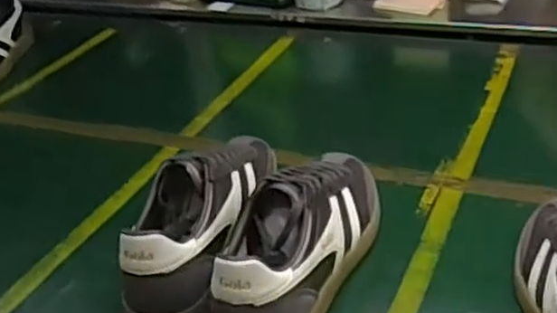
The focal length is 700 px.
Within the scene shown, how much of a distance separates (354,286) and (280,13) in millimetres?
669

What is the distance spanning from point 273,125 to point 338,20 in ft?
1.031

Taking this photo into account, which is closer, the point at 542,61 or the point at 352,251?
the point at 352,251

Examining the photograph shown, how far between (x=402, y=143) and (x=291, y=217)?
691 mm

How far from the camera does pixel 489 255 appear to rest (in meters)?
0.647

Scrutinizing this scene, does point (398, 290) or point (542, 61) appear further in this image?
point (542, 61)

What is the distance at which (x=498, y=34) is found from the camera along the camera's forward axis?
105.1 centimetres

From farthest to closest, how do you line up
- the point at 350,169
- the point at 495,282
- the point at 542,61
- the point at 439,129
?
the point at 542,61 > the point at 439,129 > the point at 350,169 > the point at 495,282

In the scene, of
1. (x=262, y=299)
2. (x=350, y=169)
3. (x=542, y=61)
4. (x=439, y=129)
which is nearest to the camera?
(x=262, y=299)

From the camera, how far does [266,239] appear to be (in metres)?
0.609

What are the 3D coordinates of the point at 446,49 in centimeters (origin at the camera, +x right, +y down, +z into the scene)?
(28.6, -18.3, 118.7)

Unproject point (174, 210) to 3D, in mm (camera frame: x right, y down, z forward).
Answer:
(-96, 50, 659)

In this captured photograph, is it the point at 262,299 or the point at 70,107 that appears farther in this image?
the point at 70,107

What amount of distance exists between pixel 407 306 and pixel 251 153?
229mm

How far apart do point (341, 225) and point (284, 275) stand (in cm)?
10.3

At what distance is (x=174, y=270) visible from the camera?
57.9cm

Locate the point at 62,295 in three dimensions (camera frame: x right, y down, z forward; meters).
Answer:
(-0.202, 0.131, 0.675)

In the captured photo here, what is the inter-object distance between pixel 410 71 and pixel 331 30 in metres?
0.156

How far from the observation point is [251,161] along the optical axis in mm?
722

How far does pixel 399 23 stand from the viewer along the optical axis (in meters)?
1.164

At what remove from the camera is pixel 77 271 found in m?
0.704

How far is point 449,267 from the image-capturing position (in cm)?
64.3

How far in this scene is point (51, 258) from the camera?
71.6 cm
